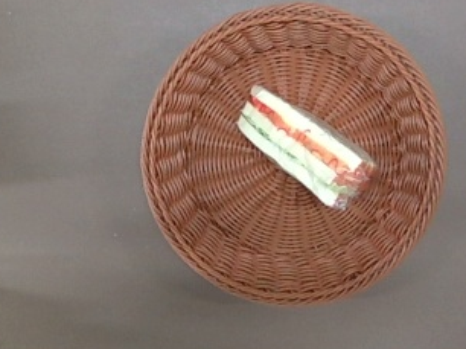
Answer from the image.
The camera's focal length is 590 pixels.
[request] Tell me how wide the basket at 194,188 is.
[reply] 11.6 inches
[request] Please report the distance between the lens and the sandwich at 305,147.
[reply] 20.7 inches
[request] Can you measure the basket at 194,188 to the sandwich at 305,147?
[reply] 5.9 inches
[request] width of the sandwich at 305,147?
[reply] 2.0 inches
